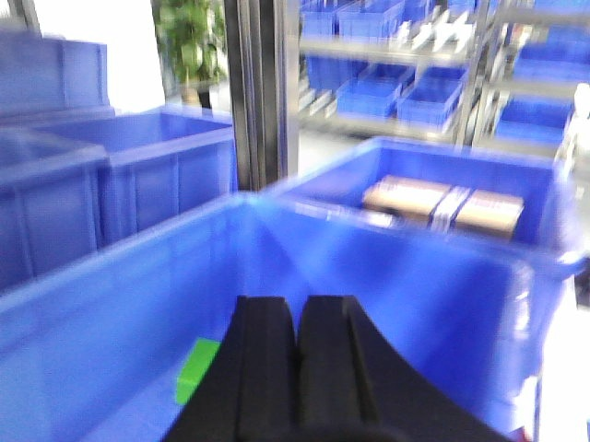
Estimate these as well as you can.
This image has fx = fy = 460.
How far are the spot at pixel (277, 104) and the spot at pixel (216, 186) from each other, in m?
about 0.209 meters

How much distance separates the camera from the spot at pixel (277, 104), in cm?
about 80.3 centimeters

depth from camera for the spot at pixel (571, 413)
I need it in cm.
about 46.7 centimeters

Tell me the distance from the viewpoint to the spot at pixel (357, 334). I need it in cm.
about 9.6 centimeters

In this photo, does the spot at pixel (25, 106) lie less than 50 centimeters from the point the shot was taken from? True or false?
false

